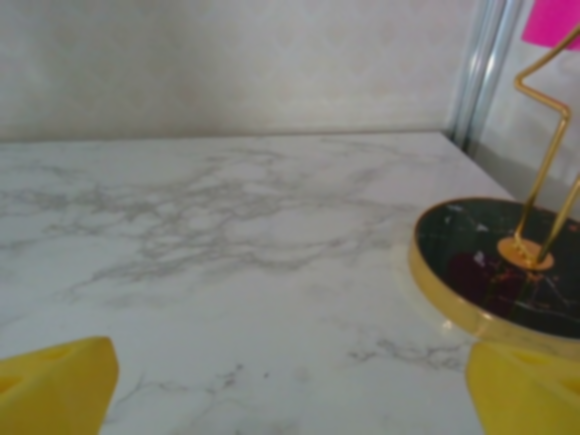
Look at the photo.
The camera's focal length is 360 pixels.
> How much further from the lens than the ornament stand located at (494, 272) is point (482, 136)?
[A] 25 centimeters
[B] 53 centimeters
[A]
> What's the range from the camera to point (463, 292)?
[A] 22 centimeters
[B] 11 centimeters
[A]
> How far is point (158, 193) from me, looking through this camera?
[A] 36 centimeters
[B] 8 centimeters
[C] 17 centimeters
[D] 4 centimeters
[A]
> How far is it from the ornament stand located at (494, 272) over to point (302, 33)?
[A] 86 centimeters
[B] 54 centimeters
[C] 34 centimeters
[C]
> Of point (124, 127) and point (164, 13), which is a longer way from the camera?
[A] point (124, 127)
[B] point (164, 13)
[A]
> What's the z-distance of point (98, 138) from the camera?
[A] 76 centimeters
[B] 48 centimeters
[B]
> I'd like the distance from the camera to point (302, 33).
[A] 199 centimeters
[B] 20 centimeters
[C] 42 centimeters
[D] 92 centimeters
[C]
